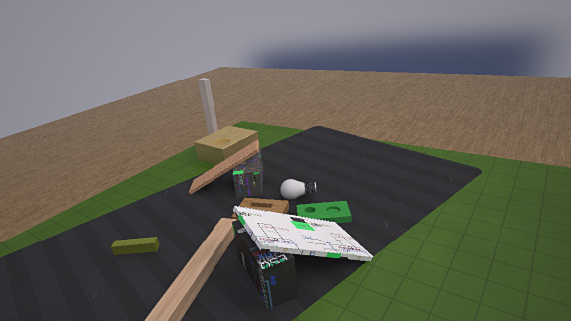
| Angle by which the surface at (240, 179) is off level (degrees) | 89 |
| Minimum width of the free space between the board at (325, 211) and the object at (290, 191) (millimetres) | 19 |
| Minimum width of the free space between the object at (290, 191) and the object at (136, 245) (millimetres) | 179 |
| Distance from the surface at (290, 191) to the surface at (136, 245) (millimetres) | 214 |
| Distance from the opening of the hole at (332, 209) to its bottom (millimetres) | 4 |
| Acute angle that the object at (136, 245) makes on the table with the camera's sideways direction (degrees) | 2 |
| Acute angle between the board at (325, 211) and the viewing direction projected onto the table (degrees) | 89 |
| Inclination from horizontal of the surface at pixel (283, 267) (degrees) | 89 |
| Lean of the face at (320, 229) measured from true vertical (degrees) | 61 |
